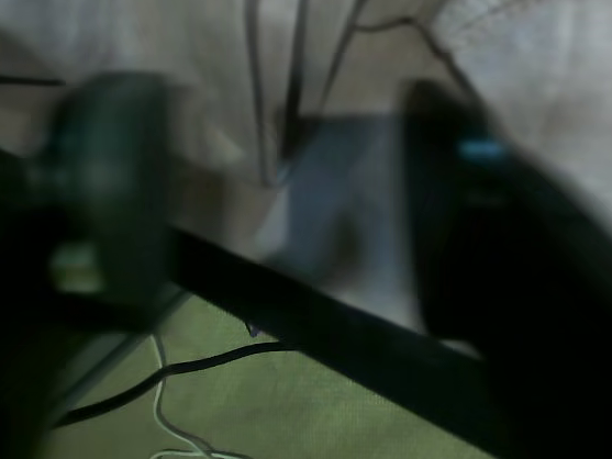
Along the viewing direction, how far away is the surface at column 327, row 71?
That's 10.9 centimeters.
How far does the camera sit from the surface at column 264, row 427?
The camera is 109.5 centimeters from the surface at column 264, row 427.
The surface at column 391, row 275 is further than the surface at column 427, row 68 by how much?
By about 2.1 centimeters.
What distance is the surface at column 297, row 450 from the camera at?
Roughly 109.4 centimeters from the viewpoint.
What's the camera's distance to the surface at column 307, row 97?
Around 11.2 centimeters.
